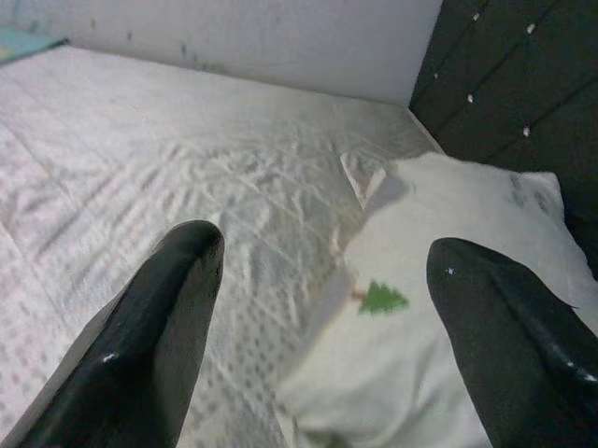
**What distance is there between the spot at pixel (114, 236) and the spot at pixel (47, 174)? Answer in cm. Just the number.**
22.1

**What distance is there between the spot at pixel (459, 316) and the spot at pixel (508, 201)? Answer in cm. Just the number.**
50.2

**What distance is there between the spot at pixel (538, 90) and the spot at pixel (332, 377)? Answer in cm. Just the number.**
75.0

